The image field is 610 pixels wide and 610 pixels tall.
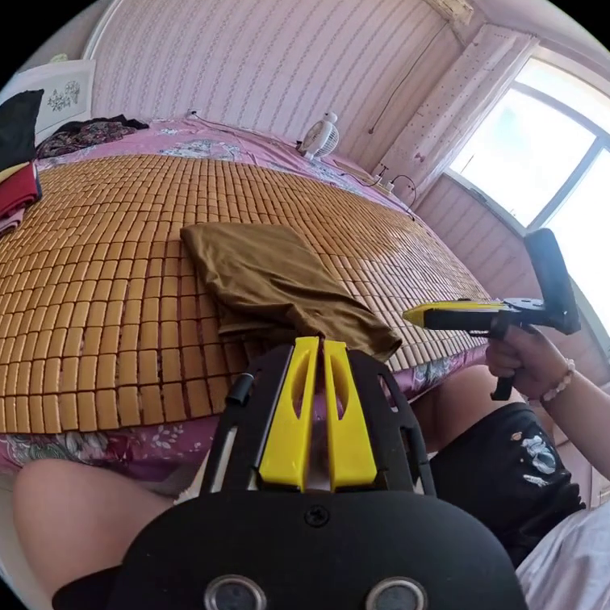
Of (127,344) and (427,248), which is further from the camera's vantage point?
(427,248)

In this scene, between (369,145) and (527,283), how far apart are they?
175.8 centimetres

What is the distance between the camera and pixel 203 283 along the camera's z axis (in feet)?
1.018

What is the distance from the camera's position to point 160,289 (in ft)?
0.918

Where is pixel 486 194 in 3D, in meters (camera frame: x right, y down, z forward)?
(1.473, -0.998, 1.414)

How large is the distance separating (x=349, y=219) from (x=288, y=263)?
16.30 inches

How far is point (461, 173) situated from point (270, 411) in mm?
2403

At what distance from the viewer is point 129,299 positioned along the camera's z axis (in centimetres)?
25.0

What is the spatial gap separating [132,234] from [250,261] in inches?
8.53

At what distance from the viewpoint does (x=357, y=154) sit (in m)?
1.889

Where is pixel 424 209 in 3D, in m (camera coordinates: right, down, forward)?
(1.019, -0.871, 1.750)

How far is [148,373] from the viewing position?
0.201m

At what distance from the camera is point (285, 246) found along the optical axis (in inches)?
17.28

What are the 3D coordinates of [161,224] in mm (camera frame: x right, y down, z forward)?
(-264, -154, 367)

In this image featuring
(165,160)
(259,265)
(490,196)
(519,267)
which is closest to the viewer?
(259,265)

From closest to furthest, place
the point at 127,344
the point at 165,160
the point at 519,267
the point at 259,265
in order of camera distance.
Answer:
the point at 127,344 → the point at 259,265 → the point at 165,160 → the point at 519,267

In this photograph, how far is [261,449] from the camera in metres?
0.062

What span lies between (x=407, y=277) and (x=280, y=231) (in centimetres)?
36.0

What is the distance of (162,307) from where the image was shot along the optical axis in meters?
0.262

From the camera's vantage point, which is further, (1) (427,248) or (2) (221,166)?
(1) (427,248)

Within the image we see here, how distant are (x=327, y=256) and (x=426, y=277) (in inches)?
14.69

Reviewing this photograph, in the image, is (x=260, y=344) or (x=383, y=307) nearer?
(x=260, y=344)

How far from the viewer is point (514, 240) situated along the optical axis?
44.34 inches
